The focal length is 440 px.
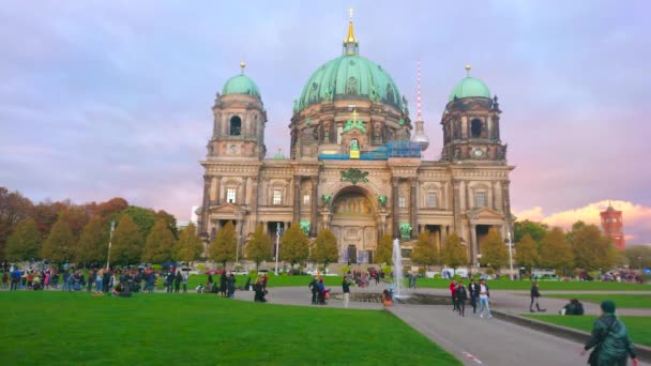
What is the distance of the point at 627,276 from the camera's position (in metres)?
69.0

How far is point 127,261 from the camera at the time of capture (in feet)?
229

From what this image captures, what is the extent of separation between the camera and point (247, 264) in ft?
219

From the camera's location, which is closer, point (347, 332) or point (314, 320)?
point (347, 332)

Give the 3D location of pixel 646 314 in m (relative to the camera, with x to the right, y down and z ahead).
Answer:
(14.66, 5.99, 20.25)

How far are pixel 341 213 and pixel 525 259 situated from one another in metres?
29.4

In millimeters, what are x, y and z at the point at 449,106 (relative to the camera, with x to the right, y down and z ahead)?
(22156, -13715, 79375)

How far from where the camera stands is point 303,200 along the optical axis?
237 ft

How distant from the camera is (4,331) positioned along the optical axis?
37.6 ft

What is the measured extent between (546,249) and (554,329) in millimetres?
53945

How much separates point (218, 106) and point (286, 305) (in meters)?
56.7

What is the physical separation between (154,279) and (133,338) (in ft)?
69.2

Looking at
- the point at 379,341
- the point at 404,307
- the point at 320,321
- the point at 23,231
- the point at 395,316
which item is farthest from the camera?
the point at 23,231

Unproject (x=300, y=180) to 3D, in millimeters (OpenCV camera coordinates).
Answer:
(-4039, -430, 71125)

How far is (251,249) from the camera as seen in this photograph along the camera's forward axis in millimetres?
60812

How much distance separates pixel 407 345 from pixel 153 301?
1484 centimetres

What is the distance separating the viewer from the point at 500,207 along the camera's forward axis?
7125 centimetres

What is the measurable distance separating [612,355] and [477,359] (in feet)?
12.8

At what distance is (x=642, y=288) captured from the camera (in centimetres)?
4206

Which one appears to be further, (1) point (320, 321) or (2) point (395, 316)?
(2) point (395, 316)

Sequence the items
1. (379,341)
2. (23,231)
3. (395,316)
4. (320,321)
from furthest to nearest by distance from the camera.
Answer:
(23,231)
(395,316)
(320,321)
(379,341)

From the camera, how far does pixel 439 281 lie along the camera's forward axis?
154 ft
